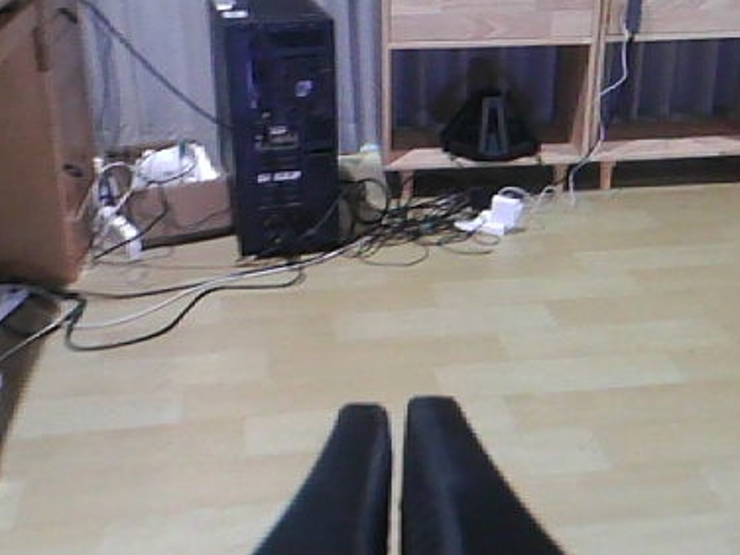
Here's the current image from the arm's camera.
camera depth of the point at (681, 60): 298.5 cm
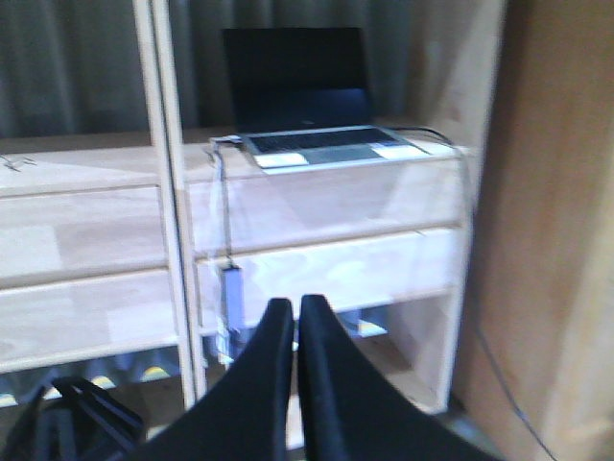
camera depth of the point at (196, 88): 108.5 cm
